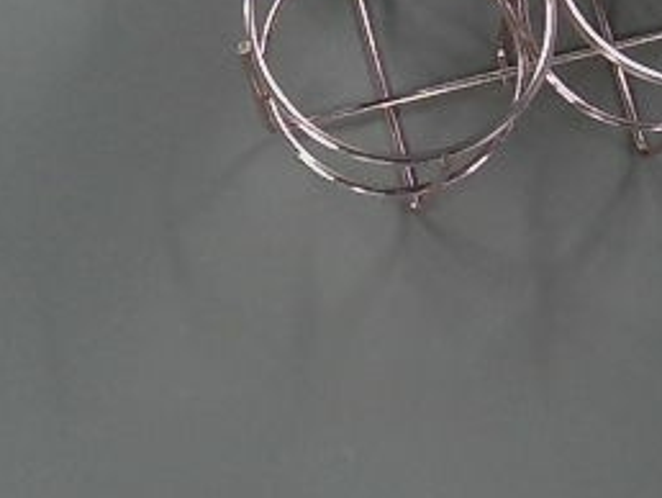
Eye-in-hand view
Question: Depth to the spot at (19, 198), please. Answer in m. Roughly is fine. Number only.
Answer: 0.44

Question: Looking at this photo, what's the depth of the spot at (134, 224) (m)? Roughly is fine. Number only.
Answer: 0.44

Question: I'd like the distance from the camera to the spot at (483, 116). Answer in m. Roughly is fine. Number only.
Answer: 0.44

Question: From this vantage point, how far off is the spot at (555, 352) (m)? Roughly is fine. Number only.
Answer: 0.43

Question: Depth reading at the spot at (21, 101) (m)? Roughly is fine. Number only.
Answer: 0.44

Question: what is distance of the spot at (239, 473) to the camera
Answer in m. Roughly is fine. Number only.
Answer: 0.43

